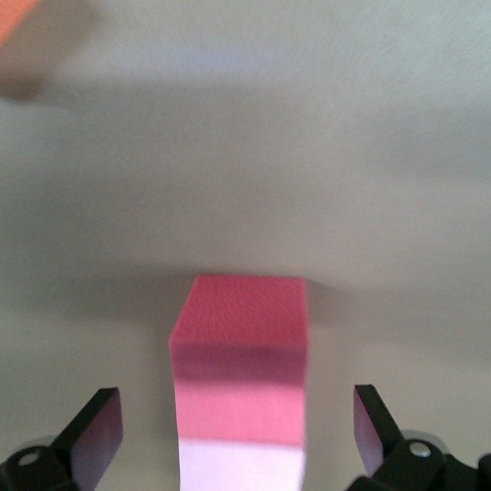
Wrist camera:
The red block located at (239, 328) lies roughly 2.6 cm from the fingertips.
